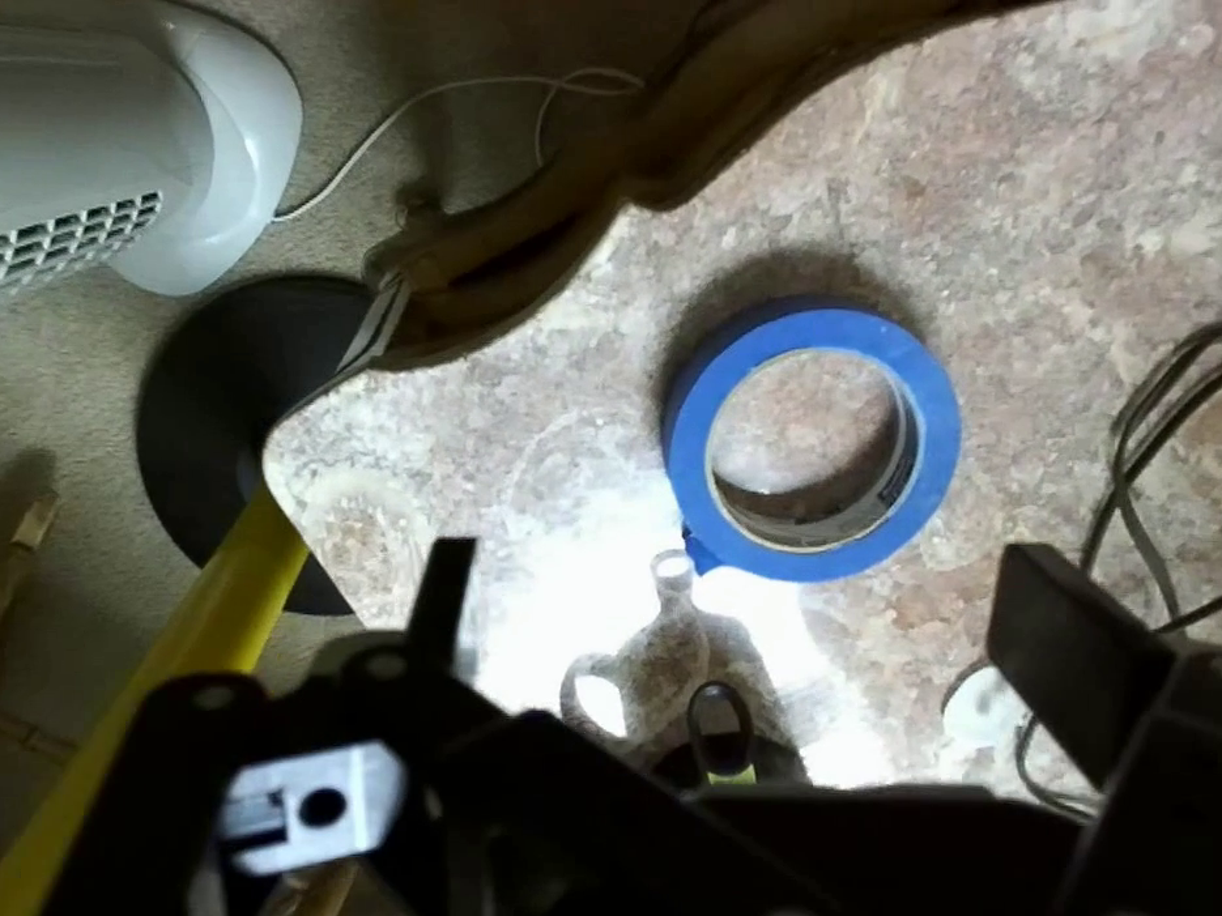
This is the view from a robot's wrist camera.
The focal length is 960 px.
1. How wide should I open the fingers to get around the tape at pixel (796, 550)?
0.109 meters.
